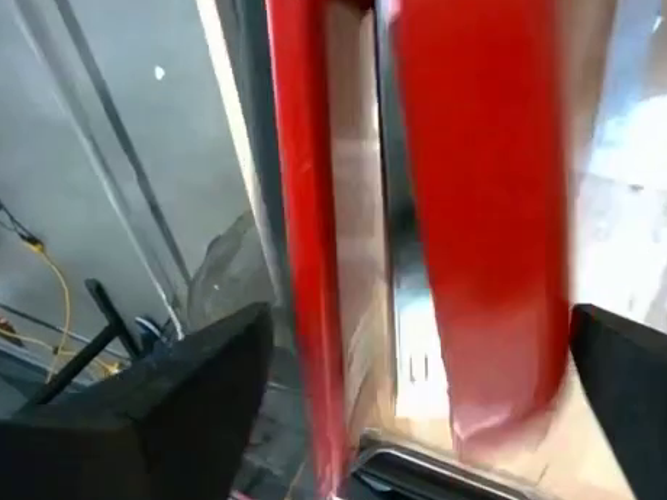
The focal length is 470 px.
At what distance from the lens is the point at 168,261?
2.183m

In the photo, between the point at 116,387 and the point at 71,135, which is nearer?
the point at 116,387

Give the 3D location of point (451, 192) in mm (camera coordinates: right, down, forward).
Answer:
(25, -12, 95)

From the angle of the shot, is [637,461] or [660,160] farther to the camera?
[660,160]

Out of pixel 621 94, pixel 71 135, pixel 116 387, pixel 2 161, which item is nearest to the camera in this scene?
pixel 116 387

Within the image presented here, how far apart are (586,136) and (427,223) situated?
7.0 centimetres

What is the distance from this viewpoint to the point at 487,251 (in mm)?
98

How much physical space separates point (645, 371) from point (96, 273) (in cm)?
287.5

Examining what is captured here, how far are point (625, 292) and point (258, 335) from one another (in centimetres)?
13.6

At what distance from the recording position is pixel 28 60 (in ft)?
5.654

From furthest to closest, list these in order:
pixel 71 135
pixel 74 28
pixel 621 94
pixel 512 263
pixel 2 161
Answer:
pixel 2 161, pixel 71 135, pixel 74 28, pixel 621 94, pixel 512 263

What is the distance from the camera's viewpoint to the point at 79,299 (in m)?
2.727

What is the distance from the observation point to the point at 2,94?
1.950m

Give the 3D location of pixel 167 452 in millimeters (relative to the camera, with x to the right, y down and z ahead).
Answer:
(-22, 27, 64)

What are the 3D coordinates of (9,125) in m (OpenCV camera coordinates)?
(-1.329, -0.516, 2.083)

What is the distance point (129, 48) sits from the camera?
143.9cm

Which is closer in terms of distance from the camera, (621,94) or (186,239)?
(621,94)

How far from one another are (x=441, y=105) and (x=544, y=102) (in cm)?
1.9

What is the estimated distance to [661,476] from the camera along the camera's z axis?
73 millimetres

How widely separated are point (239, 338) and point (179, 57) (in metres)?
1.447

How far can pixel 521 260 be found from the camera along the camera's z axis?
0.096m

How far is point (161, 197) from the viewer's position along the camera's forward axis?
1866mm

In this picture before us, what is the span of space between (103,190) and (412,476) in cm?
202.7
